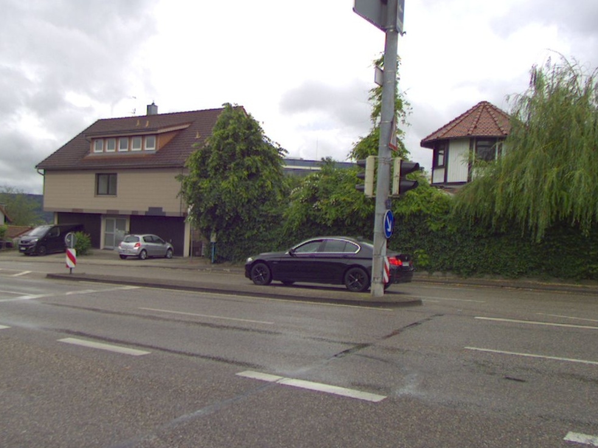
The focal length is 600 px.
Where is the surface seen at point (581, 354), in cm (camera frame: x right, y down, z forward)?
(333, 153, 792)

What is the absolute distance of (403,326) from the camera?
9528 millimetres

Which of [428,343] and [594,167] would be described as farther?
[594,167]

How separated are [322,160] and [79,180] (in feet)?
69.1

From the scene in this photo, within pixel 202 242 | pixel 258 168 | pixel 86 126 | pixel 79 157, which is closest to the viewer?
pixel 258 168

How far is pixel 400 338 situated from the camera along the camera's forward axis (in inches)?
338

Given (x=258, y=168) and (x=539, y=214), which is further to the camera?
(x=258, y=168)

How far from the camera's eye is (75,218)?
43.0 m

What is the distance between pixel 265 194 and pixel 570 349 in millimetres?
21827

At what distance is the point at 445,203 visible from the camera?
25.2m

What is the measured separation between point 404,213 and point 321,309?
1470 centimetres

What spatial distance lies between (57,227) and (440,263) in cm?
2515

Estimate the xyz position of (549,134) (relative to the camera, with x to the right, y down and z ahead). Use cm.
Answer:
(826, -287, 2219)

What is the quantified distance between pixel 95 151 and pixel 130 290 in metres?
30.3

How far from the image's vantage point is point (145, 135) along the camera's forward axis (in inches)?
1559

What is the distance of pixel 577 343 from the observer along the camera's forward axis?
877 cm

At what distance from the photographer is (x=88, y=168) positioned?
4084 centimetres

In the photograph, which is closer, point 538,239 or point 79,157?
point 538,239

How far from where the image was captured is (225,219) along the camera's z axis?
29169 mm

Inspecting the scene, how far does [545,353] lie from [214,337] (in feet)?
13.6

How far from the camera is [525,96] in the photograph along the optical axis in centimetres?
2252

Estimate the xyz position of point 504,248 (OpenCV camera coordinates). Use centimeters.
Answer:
(753, 90, 2425)

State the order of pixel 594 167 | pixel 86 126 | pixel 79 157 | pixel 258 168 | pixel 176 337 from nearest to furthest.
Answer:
pixel 176 337, pixel 594 167, pixel 258 168, pixel 79 157, pixel 86 126
